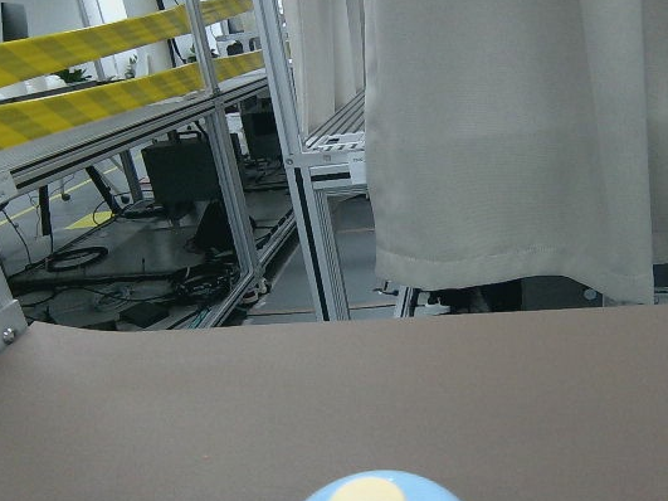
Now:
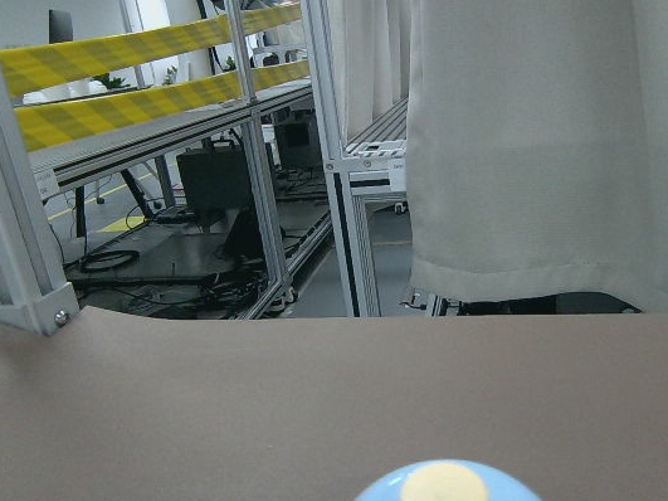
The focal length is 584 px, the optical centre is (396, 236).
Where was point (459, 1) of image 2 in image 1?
out of view
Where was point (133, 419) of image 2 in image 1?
[79, 435]
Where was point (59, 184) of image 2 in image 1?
[17, 186]
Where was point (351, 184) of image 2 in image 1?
[312, 178]
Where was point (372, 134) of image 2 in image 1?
[334, 125]
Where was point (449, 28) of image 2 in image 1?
[402, 21]
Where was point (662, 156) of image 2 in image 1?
[612, 143]
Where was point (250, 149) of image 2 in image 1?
[216, 141]
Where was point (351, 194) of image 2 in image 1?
[313, 188]
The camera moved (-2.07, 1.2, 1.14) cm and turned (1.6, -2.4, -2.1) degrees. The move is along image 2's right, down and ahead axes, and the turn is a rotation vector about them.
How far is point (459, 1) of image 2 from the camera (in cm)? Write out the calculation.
Same point in image 1: out of view, so can't triangulate
Depth by eye ≈ 78.4 cm
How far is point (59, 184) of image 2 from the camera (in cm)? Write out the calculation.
Same point in image 1: (17, 186)
Lens distortion: small
With the camera's turn undone = (17, 186) rotated by (-1.6, 2.4, 2.1) degrees = (53, 190)
Parallax in x = 53 - 59 = -6 px, too small to triangulate
Depth by eye ≈ 118.9 cm
